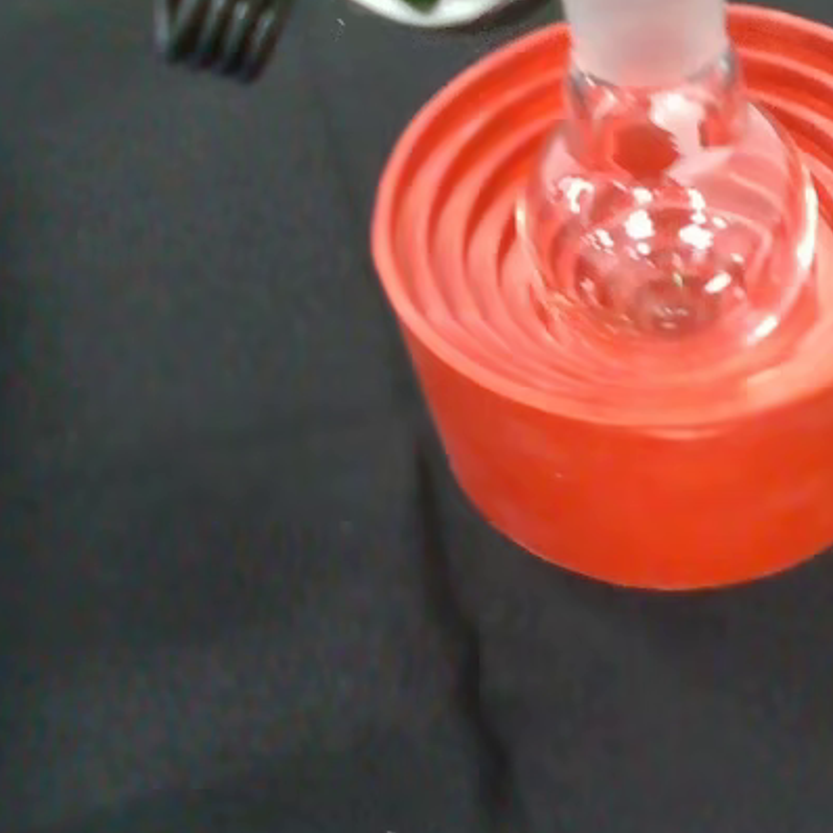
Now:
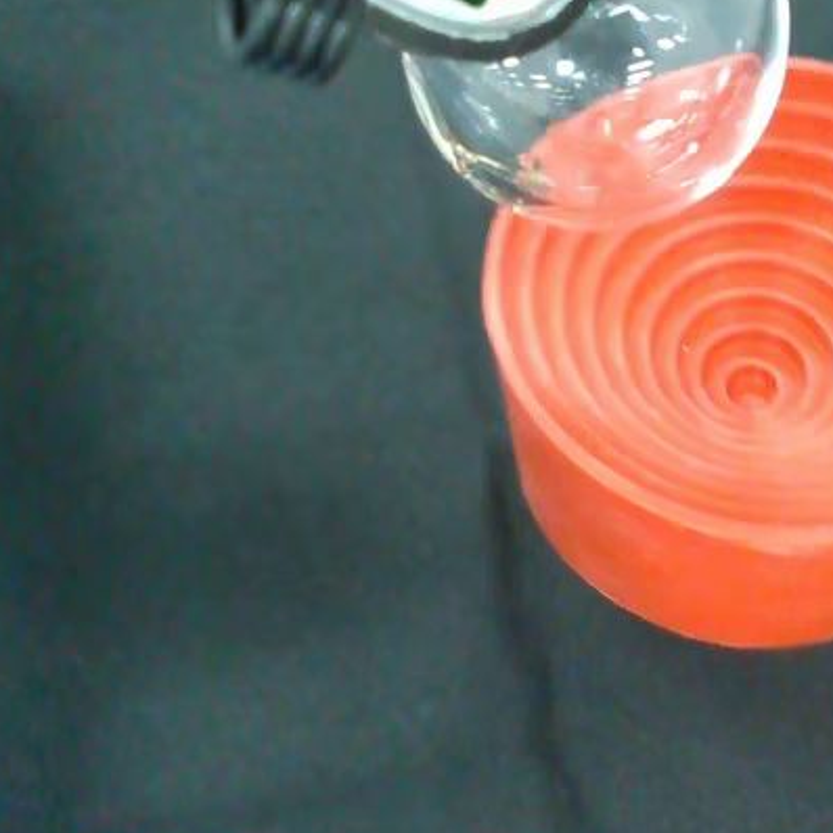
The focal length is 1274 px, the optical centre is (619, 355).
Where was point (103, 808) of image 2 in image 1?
[8, 814]
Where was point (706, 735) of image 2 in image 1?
[645, 682]
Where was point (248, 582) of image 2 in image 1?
[164, 580]
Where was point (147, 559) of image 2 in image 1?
[63, 568]
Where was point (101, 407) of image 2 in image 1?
[24, 432]
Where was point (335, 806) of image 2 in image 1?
[250, 791]
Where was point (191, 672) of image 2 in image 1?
[103, 672]
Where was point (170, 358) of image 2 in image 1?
[94, 381]
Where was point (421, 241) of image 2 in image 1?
[345, 251]
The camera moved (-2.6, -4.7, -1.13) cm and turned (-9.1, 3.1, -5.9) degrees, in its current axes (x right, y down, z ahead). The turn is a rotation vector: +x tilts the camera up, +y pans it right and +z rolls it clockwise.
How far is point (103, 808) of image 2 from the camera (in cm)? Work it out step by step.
In image 1: (8, 814)
Lens distortion: small
Corrected for the turn = (8, 814) rotated by (9.1, -3.1, 5.9) degrees = (-86, 539)
Shift in y = 539 − 808 = -269 px
Pixels from centre = 539 − 355 = 184 px
Depth = (focal length × move down − pixels from centre × move ahead) ÷ shift = (1274 × (-4.7) − 184 × (-1.13)) ÷ (-269) = (-5987.8 − (-207.92)) ÷ (-269) = -5779.88 ÷ (-269) = 21.5 cm
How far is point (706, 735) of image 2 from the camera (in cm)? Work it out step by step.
In image 1: (645, 682)
Lens distortion: small
Corrected for the turn = (645, 682) rotated by (9.1, -3.1, 5.9) degrees = (554, 471)
Shift in y = 471 − 735 = -264 px
Pixels from centre = 471 − 355 = 116 px
Depth = (focal length × move down − pixels from centre × move ahead) ÷ shift = (1274 × (-4.7) − 116 × (-1.13)) ÷ (-264) = (-5987.8 − (-131.08)) ÷ (-264) = -5856.72 ÷ (-264) = 22.2 cm
